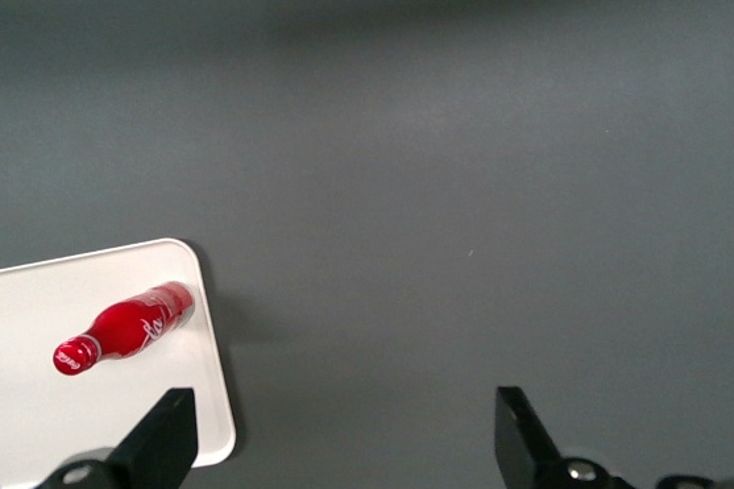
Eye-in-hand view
[request] Planning a pinch grasp on the bottle at (136, 320): how wide is it? No need to be exact.
[reply] About 50 mm
[request] checking depth order, the cap at (78, 353) or the bottle at (136, 320) nearer the camera?
[reply] The cap
[request] camera to the tray at (19, 418) distance pls
No need to be exact.
[reply] About 586 mm
